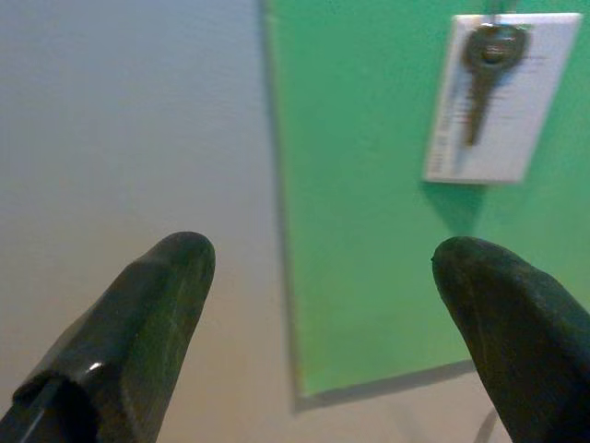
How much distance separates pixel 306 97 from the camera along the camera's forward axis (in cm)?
16.5

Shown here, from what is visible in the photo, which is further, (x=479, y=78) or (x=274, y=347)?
(x=274, y=347)

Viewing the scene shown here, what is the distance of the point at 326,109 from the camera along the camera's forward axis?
169 mm

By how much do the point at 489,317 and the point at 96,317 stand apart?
2.94 inches

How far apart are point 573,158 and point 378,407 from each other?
26.1 cm

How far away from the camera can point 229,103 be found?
0.161 m

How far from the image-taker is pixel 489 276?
7.7 cm

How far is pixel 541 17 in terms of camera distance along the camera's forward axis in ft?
0.511

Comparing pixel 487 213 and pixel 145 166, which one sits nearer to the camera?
pixel 145 166

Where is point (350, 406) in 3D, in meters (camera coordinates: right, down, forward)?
(0.046, 0.164, 0.331)

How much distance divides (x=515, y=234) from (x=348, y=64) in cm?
16.4

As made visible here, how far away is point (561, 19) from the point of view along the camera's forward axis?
0.156 metres

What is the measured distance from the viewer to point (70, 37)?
0.443 ft

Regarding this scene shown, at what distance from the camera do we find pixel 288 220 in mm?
198

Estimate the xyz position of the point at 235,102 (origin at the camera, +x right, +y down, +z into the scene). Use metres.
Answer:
(-0.027, -0.051, 0.161)

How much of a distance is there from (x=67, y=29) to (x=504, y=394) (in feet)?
0.562

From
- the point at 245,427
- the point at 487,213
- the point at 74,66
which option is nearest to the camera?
the point at 74,66

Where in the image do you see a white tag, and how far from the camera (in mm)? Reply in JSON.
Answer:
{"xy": [502, 138], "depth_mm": 187}
